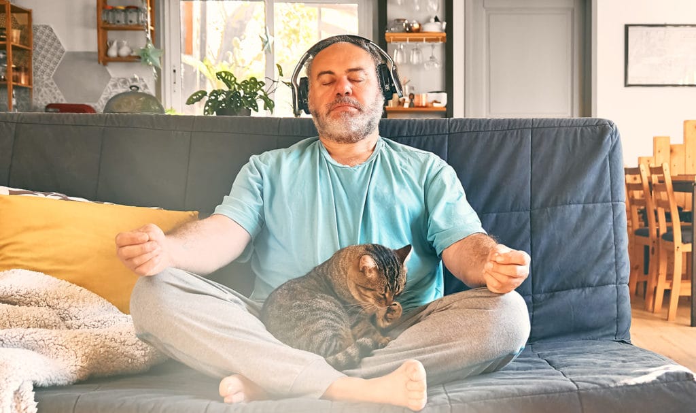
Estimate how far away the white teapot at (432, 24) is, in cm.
544.1
